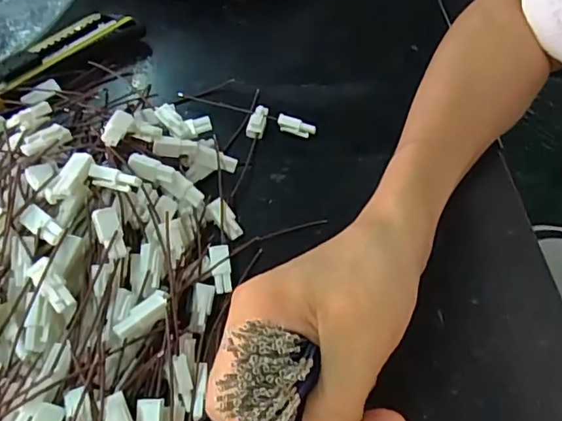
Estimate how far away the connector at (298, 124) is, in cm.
34.9
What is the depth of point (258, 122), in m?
0.347
